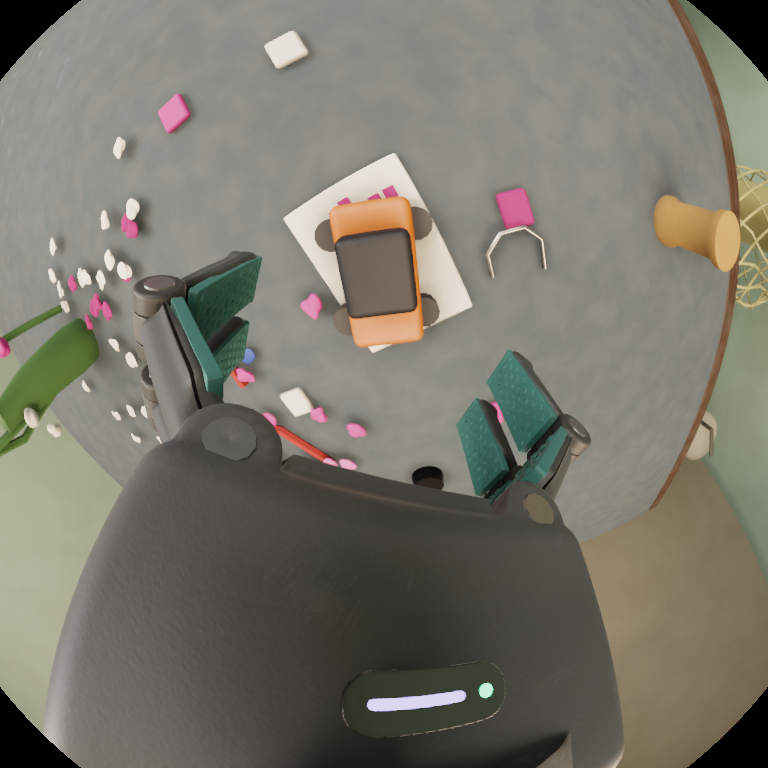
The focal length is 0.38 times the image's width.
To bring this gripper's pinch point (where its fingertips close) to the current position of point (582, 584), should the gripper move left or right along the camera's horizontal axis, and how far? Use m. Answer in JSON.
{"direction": "right", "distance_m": 0.039}

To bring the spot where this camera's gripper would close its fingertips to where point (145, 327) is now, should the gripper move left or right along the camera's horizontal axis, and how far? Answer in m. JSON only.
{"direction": "left", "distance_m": 0.054}

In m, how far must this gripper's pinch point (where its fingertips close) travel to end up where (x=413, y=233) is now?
0.19

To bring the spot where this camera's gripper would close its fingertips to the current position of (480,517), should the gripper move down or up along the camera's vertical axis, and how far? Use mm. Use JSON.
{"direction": "down", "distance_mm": 36}

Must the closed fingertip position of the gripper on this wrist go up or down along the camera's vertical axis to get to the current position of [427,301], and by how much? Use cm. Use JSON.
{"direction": "up", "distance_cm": 7.6}

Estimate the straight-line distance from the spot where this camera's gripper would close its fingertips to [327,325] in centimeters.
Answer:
24.6

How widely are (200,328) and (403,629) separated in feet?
0.28

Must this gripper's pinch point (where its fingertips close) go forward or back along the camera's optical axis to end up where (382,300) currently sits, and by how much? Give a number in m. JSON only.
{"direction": "forward", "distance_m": 0.134}

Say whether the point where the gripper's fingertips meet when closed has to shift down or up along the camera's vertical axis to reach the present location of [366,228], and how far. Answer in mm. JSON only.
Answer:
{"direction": "up", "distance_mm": 133}

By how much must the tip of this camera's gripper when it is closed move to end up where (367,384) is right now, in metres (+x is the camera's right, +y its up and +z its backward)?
(-0.018, -0.015, -0.282)

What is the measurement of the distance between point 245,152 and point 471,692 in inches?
15.43

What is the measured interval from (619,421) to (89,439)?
1.32 meters

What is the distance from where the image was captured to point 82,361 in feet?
1.06

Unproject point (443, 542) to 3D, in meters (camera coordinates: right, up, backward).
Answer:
(0.008, -0.021, -0.035)

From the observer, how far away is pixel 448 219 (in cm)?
28.2

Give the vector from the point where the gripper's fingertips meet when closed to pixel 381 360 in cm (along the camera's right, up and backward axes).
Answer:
(0.2, 1.6, -25.9)

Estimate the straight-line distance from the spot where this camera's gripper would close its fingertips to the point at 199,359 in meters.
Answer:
0.09

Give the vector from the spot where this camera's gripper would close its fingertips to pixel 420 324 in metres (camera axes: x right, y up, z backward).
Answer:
(0.045, 0.050, -0.187)

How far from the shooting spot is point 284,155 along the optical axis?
0.24m

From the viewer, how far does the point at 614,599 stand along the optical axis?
1.21 metres
